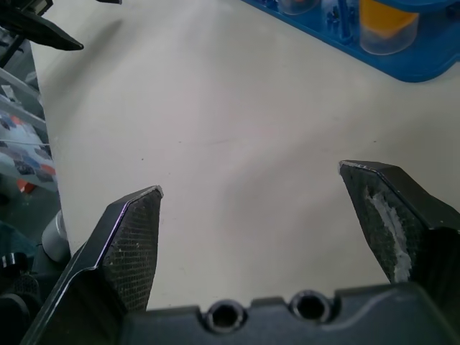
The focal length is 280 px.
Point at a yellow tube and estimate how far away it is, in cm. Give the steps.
Pixel: (388, 25)
Endpoints: (360, 25), (416, 34)
Size in the image = sqrt((416 - 360)^2 + (34 - 25)^2) = 57 px
True size: about 2.7 cm
Depth = focal length * true size / size in the image = 280 * 2.7 / 57 = 13.3 cm
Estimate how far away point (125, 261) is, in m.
0.069
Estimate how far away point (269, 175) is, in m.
0.150
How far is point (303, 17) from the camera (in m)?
0.188
